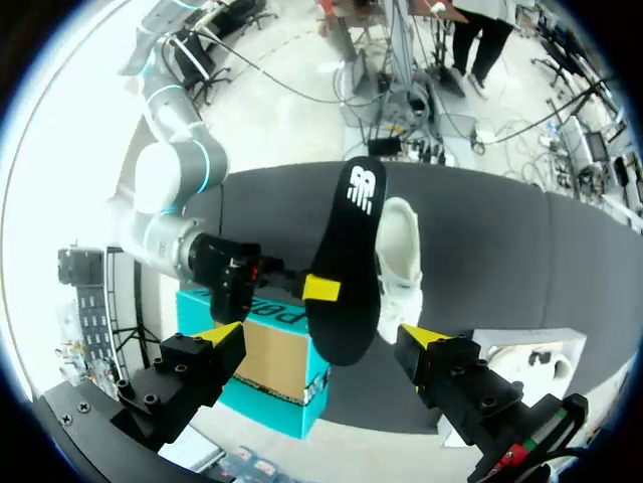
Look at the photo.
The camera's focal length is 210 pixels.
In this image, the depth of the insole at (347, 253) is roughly twenty-three centimetres.
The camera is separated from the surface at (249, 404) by forty-three centimetres.
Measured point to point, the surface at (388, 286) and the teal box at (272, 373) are forty-two centimetres apart.
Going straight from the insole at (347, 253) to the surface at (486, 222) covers thirty-eight centimetres.
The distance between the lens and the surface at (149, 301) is two hundred eight centimetres.
